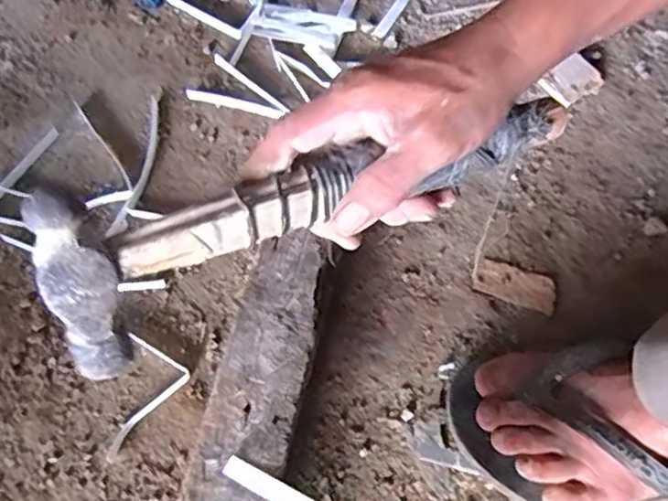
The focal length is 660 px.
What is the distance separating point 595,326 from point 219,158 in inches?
14.00

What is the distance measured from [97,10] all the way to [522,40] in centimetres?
51.0

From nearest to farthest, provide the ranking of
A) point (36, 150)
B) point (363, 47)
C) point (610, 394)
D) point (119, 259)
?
point (119, 259)
point (610, 394)
point (36, 150)
point (363, 47)

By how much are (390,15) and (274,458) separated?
0.460 meters

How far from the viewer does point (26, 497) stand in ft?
1.538

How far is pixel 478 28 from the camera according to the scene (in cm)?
34.1

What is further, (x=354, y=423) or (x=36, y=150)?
(x=36, y=150)

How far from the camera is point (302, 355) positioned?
0.462 metres

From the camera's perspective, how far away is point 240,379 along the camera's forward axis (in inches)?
17.91

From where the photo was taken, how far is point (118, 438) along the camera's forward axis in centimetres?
48.5

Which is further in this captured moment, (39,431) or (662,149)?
(662,149)

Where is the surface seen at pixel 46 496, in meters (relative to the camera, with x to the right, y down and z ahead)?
(-0.206, 0.177, 0.470)

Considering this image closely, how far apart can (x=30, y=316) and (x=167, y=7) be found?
0.349 meters

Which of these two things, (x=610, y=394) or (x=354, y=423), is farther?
(x=354, y=423)

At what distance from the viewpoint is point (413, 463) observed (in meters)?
0.481

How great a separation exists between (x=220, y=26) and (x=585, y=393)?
1.604 ft

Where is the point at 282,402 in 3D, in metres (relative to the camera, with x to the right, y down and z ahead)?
(-0.035, 0.104, 0.446)

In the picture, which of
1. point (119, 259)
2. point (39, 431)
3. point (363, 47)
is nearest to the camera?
point (119, 259)

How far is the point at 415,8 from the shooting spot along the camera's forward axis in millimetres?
686

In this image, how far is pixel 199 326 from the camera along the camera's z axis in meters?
0.533

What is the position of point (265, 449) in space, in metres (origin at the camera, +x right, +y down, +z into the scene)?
(-0.045, 0.131, 0.431)

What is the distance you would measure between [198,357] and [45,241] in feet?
0.838

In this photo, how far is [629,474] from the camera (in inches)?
16.95
